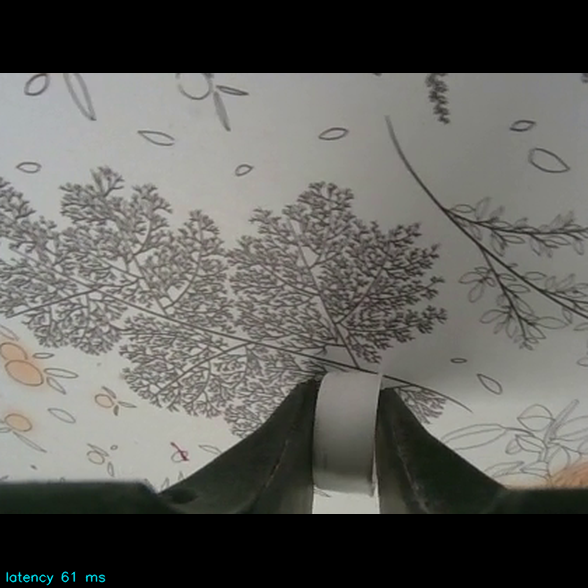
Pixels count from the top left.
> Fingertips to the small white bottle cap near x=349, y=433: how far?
1.4 centimetres
